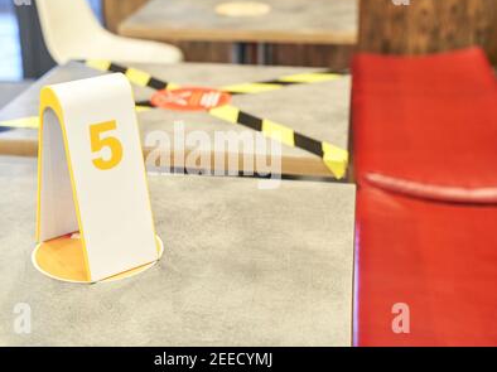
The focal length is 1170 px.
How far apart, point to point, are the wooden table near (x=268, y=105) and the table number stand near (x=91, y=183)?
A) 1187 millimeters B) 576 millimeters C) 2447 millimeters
B) 576 millimeters

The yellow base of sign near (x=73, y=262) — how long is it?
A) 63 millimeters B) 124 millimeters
B) 124 millimeters

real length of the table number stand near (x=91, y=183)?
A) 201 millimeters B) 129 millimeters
A) 201 millimeters

